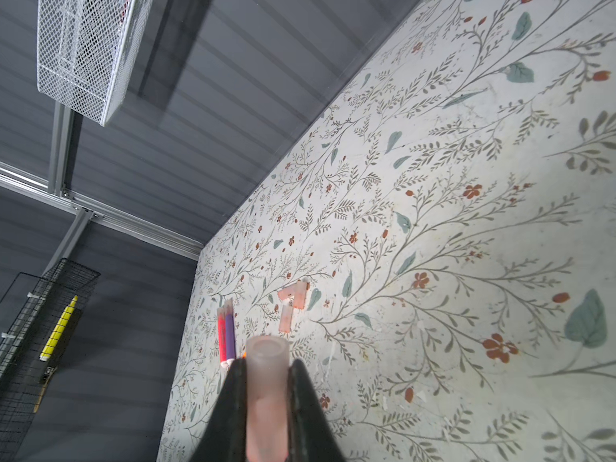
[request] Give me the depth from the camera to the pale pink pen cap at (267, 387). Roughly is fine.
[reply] about 8cm
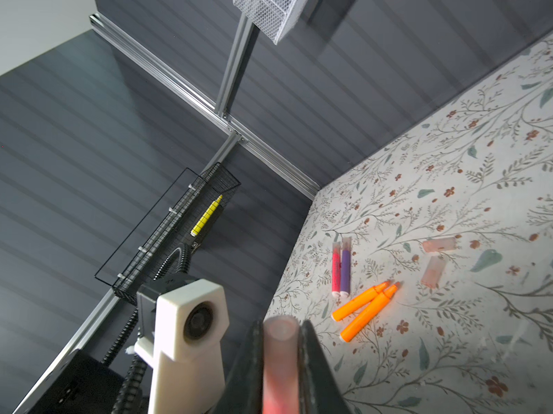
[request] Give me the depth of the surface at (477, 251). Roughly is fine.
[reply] about 27cm
